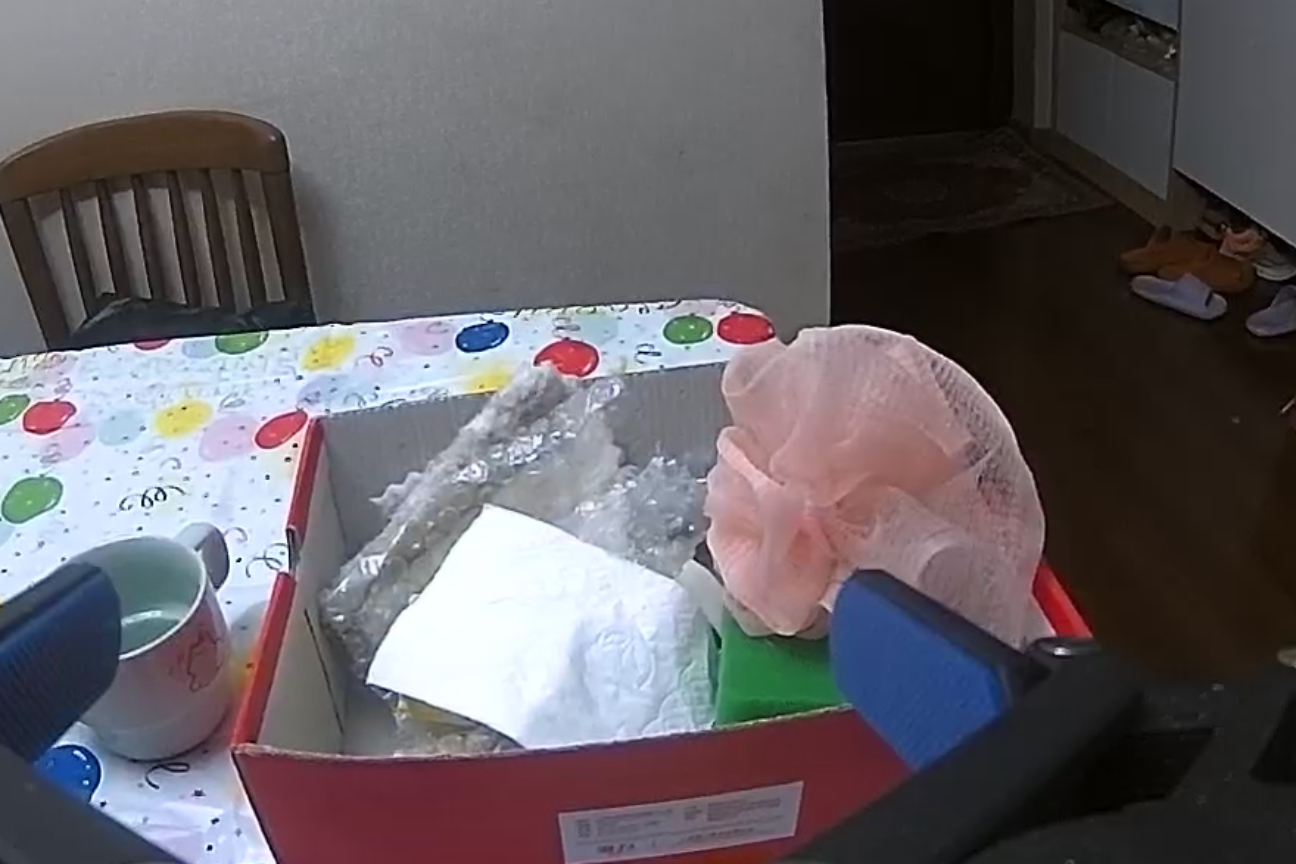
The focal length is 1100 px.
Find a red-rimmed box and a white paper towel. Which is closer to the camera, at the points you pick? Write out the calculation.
Red-rimmed box: pixel (697, 810), depth ≈ 30.6 cm
White paper towel: pixel (542, 638), depth ≈ 35.4 cm
Comparison: 30.6 < 35.4
Closer to the camera: red-rimmed box
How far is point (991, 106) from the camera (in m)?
2.884
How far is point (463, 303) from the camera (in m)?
1.496
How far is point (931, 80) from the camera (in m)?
2.844
